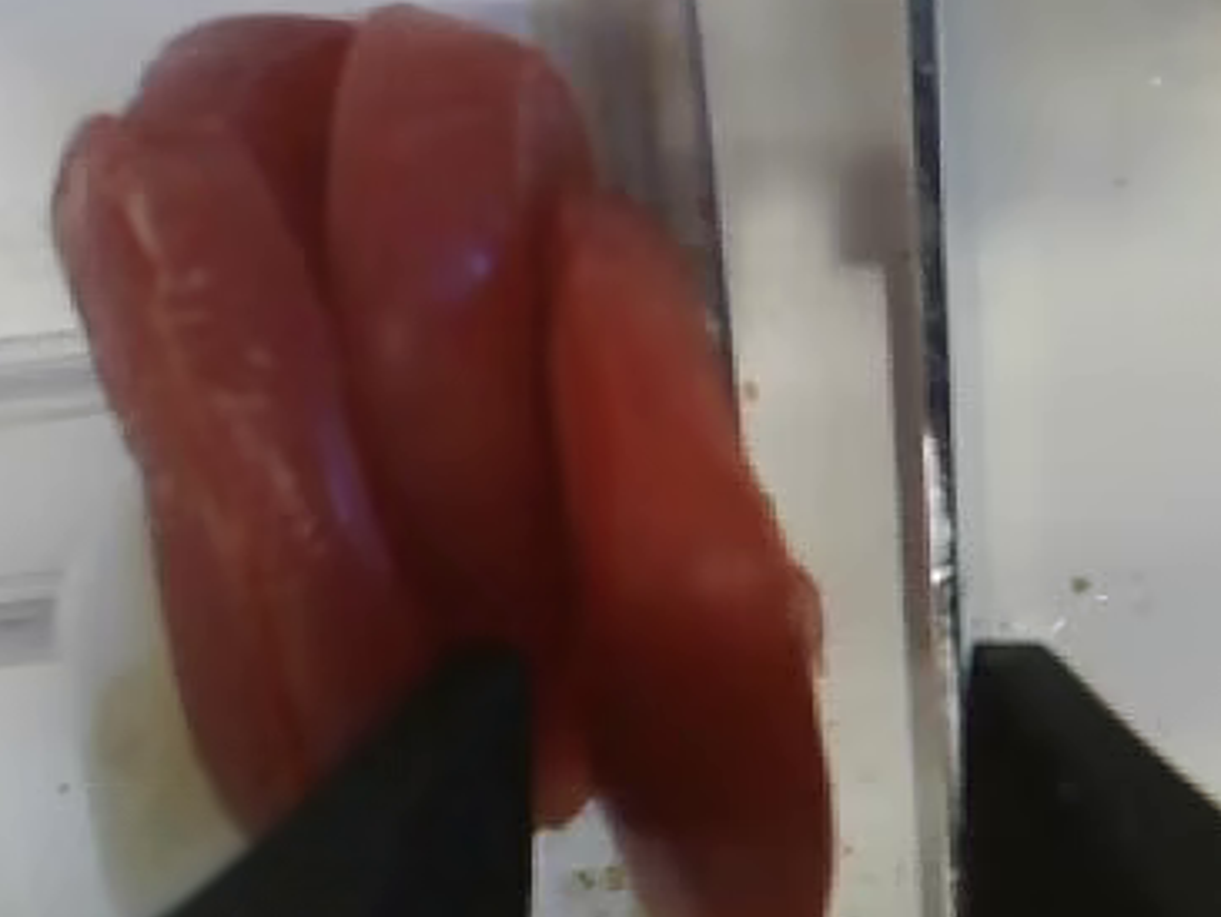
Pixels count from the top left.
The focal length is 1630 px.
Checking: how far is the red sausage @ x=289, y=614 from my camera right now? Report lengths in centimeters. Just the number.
12.0
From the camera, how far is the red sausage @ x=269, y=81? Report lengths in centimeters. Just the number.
13.5
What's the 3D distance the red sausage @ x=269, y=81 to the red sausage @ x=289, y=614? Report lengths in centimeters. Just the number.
4.5
